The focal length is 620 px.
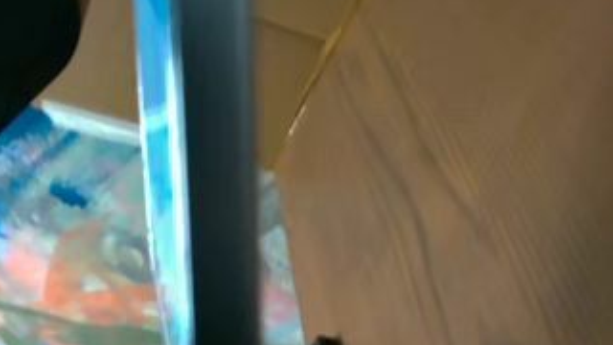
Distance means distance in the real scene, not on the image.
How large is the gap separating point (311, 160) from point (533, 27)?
352 mm

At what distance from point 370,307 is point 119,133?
446 millimetres

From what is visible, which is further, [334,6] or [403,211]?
[334,6]

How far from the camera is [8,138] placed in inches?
32.16

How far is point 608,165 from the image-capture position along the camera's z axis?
0.370m

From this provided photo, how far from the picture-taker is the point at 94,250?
3.150ft

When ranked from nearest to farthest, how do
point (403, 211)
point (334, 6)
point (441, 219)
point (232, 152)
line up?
point (232, 152), point (441, 219), point (403, 211), point (334, 6)

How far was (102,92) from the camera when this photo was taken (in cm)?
78.7

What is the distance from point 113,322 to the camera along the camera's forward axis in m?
1.073

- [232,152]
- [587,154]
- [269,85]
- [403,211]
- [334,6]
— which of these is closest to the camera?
[232,152]

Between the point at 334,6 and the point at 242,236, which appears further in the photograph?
the point at 334,6

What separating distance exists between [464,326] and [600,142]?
15.0cm

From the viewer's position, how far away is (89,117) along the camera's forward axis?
807mm

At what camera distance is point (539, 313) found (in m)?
0.384

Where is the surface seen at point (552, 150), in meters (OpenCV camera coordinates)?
(0.151, -0.013, 0.410)

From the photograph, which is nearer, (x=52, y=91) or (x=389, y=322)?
(x=389, y=322)

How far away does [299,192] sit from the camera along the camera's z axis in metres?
0.768

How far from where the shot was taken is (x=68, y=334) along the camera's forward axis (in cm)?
107.7

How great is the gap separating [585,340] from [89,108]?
2.122 feet

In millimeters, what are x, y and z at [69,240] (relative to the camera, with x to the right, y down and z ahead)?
(-375, 107, 942)

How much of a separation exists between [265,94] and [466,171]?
401 mm

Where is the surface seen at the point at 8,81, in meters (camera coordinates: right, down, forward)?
(-0.101, -0.031, 0.200)

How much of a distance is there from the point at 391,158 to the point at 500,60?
14.4 cm
